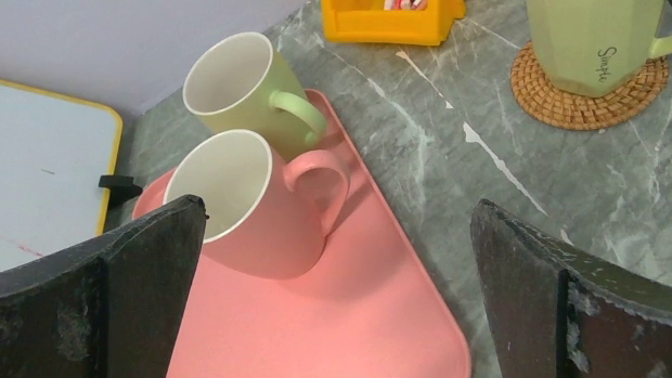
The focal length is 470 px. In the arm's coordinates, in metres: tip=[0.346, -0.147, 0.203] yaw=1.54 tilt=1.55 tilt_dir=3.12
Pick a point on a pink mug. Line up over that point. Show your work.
Pink mug: pixel (268, 229)
Where the gripper would land: (457, 349)
Error right in the picture ≈ -0.093 m
Error up in the picture ≈ 0.060 m
Picture right, in the arm's axes = (cos(yaw), sin(yaw)) = (cos(1.54), sin(1.54)) = (0.031, 1.000)
Picture up, in the arm's axes = (-sin(yaw), cos(yaw)) = (-1.000, 0.031)
Move = error right · picture right + error up · picture up = -0.093 · (0.031, 1.000) + 0.060 · (-1.000, 0.031) = (-0.063, -0.091) m
Goal = tip + move = (0.346, -0.147) + (-0.063, -0.091) = (0.283, -0.238) m
Distance to move = √((-0.063)² + (-0.091)²) = 0.111 m
Lined up to begin with (within 0.02 m)? 0.111 ≥ 0.02, so no
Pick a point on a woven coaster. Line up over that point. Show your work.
Woven coaster: pixel (573, 112)
Where the gripper would land: (457, 349)
Error right in the picture ≈ 0.105 m
Error up in the picture ≈ 0.152 m
Picture right, in the arm's axes = (cos(yaw), sin(yaw)) = (cos(1.54), sin(1.54)) = (0.031, 1.000)
Picture up, in the arm's axes = (-sin(yaw), cos(yaw)) = (-1.000, 0.031)
Move = error right · picture right + error up · picture up = 0.105 · (0.031, 1.000) + 0.152 · (-1.000, 0.031) = (-0.149, 0.110) m
Goal = tip + move = (0.346, -0.147) + (-0.149, 0.110) = (0.197, -0.037) m
Distance to move = √((-0.149)² + 0.110²) = 0.185 m
Lined up to begin with (within 0.02 m)? 0.185 ≥ 0.02, so no
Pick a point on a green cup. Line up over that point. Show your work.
Green cup: pixel (238, 77)
Where the gripper would land: (457, 349)
Error right in the picture ≈ -0.140 m
Error up in the picture ≈ 0.209 m
Picture right, in the arm's axes = (cos(yaw), sin(yaw)) = (cos(1.54), sin(1.54)) = (0.031, 1.000)
Picture up, in the arm's axes = (-sin(yaw), cos(yaw)) = (-1.000, 0.031)
Move = error right · picture right + error up · picture up = -0.140 · (0.031, 1.000) + 0.209 · (-1.000, 0.031) = (-0.213, -0.134) m
Goal = tip + move = (0.346, -0.147) + (-0.213, -0.134) = (0.133, -0.281) m
Distance to move = √((-0.213)² + (-0.134)²) = 0.252 m
Lined up to begin with (within 0.02 m)? 0.252 ≥ 0.02, so no
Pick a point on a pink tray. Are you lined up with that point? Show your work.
Pink tray: pixel (340, 337)
Where the gripper would land: (457, 349)
Error right in the picture ≈ -0.080 m
Error up in the picture ≈ 0.016 m
Picture right, in the arm's axes = (cos(yaw), sin(yaw)) = (cos(1.54), sin(1.54)) = (0.031, 1.000)
Picture up, in the arm's axes = (-sin(yaw), cos(yaw)) = (-1.000, 0.031)
Move = error right · picture right + error up · picture up = -0.080 · (0.031, 1.000) + 0.016 · (-1.000, 0.031) = (-0.018, -0.080) m
Goal = tip + move = (0.346, -0.147) + (-0.018, -0.080) = (0.328, -0.227) m
Distance to move = √((-0.018)² + (-0.080)²) = 0.082 m
Lined up (within 0.02 m)? 0.082 ≥ 0.02, so no
